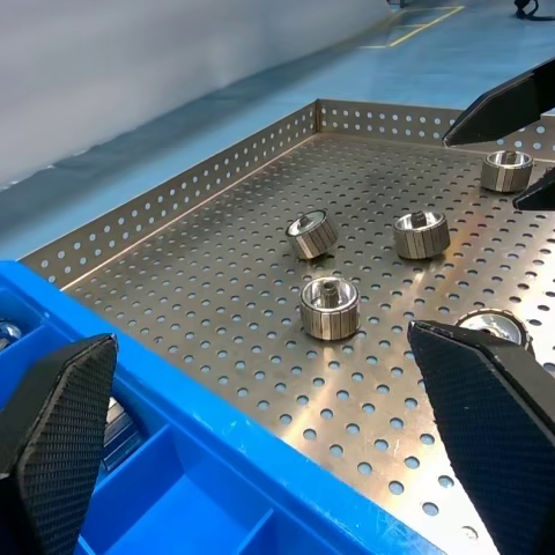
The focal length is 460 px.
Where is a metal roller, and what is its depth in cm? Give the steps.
Pixel: (420, 231)
Edge pixels: (394, 237), (448, 232)
Size in the image = sqrt((448 - 394)^2 + (237 - 232)^2) = 54 px
Real size ≈ 3.7 cm
Depth = focal length * real size / size in the image = 460 * 3.7 / 54 = 31.5 cm
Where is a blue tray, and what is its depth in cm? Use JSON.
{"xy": [258, 488], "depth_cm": 17.0}
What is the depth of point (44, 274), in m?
0.371
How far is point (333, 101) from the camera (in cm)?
54.8
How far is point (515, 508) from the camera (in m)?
0.069
